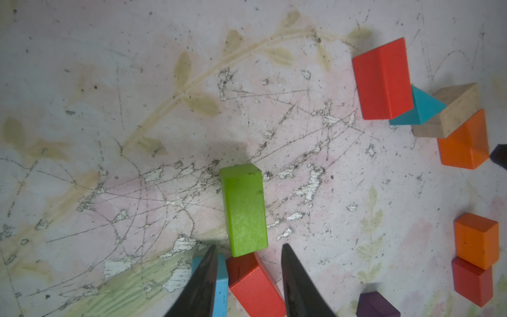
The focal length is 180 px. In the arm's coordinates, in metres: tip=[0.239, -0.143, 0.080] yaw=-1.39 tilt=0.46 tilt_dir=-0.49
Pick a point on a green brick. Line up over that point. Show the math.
Green brick: pixel (244, 210)
Going straight down, the gripper lands at: (234, 220)
Offset right in the image ≈ 0.007 m
Offset up in the image ≈ 0.007 m
Image right, in the arm's axes = (cos(yaw), sin(yaw)) = (cos(-1.39), sin(-1.39)) = (0.180, -0.984)
Image up, in the arm's axes = (-sin(yaw), cos(yaw)) = (0.984, 0.180)
Move = offset right · image right + offset up · image up = 0.007 · (0.180, -0.984) + 0.007 · (0.984, 0.180) = (0.008, -0.006) m
Goal = tip + move = (0.239, -0.143) + (0.008, -0.006) = (0.247, -0.149) m
Length of the move = √(0.008² + (-0.006)²) = 0.010 m
Already lined up (within 0.02 m)? 0.010 < 0.02, so yes
